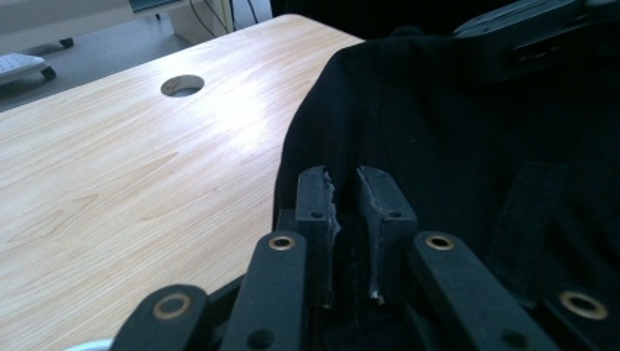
Of the spot at pixel 54,21 and the spot at pixel 516,120, the more remote from the camera is the spot at pixel 54,21.
The 3D distance between the spot at pixel 221,146 and the spot at pixel 22,332 comes to 184 mm.
In this image, the depth of the black cap seen at 455,146 is roughly 152 mm.
Judging by eye, the light wooden counter seen at 110,182 is 266 mm from the camera.
The vector from the light wooden counter seen at 110,182 to the black cap seen at 455,146 has a length of 265 mm.
